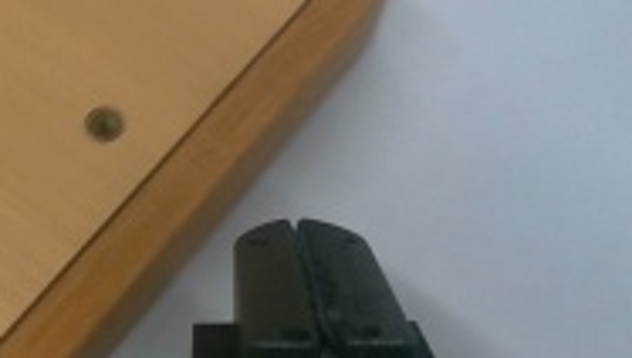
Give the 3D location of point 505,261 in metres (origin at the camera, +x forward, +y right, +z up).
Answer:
(0.138, 0.034, -0.015)

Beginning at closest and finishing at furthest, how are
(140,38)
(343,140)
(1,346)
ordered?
1. (1,346)
2. (140,38)
3. (343,140)

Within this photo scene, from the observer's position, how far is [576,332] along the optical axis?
13.5 centimetres

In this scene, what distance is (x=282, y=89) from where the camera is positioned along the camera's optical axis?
0.120m

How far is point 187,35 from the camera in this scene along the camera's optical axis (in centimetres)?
12.2

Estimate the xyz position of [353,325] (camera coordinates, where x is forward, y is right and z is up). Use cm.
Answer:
(7.8, 0.4, -1.6)

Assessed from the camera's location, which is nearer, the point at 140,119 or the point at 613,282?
the point at 140,119

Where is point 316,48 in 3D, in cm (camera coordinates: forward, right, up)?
(12.3, 0.0, 2.1)

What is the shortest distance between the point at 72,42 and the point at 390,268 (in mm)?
68

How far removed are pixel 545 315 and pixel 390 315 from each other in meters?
0.064

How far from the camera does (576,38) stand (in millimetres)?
160

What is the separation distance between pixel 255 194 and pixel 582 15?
0.080m

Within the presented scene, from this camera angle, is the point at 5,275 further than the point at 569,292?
No

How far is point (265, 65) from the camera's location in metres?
0.121

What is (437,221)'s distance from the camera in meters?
0.139

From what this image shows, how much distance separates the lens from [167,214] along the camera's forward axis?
0.357ft

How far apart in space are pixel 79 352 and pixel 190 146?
0.035 meters

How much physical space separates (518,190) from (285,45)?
2.12 inches

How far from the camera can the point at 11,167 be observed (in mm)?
108

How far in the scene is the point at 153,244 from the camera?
0.350ft

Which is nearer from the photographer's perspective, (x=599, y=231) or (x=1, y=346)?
(x=1, y=346)

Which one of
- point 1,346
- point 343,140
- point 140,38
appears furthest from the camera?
point 343,140

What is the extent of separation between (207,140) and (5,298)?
0.127 feet
